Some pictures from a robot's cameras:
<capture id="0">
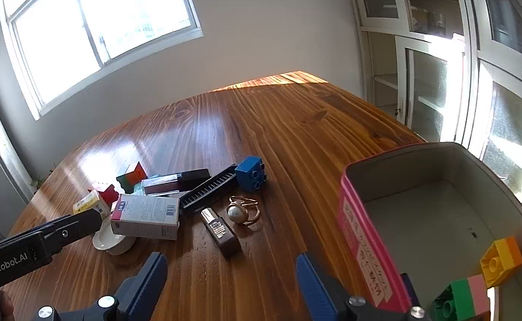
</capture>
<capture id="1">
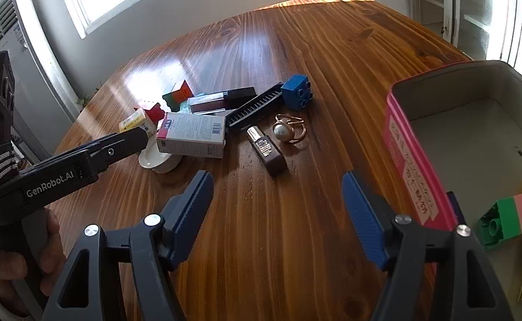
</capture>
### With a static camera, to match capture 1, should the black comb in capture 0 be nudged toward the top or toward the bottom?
toward the top

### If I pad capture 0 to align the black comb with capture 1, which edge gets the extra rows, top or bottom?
bottom

